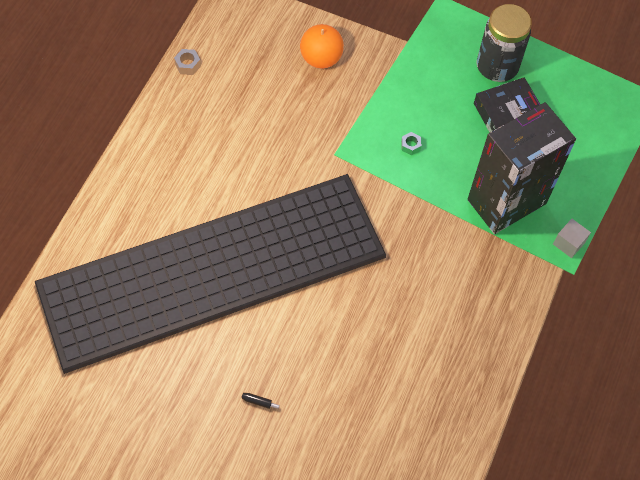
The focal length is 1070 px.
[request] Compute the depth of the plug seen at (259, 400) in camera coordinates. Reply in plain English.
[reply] Close to 4.3 ft.
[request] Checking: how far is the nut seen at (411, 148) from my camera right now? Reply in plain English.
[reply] Estimated at 4.8 ft.
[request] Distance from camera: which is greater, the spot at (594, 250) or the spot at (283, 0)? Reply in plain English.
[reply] Looks like the spot at (594, 250).
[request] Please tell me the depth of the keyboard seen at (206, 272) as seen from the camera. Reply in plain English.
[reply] 4.5 ft or so.
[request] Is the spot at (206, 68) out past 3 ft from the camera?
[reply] Yes
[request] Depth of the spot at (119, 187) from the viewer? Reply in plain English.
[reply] I'd say 4.7 ft.
